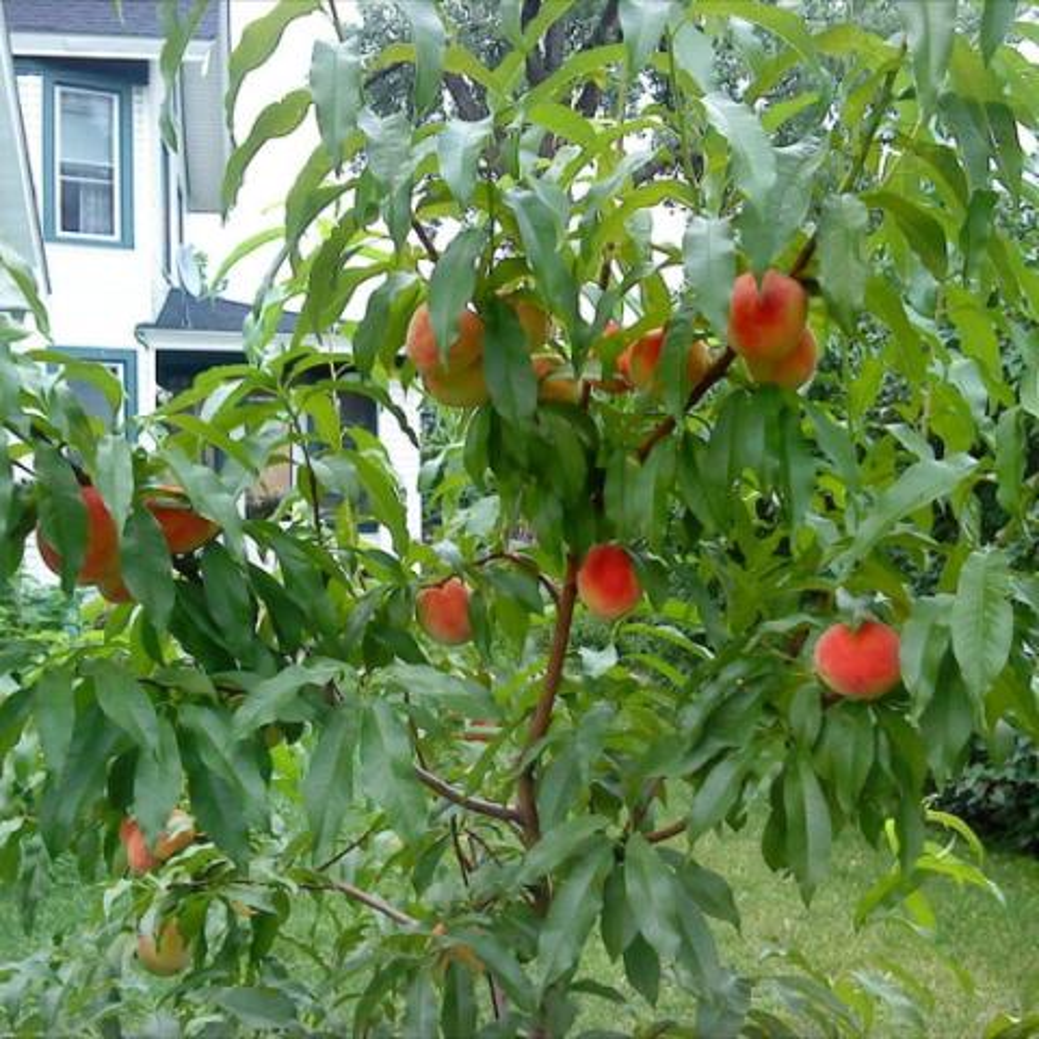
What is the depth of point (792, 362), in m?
1.155
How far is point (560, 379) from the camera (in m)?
1.246
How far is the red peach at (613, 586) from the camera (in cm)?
130.6
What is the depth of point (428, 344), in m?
1.169
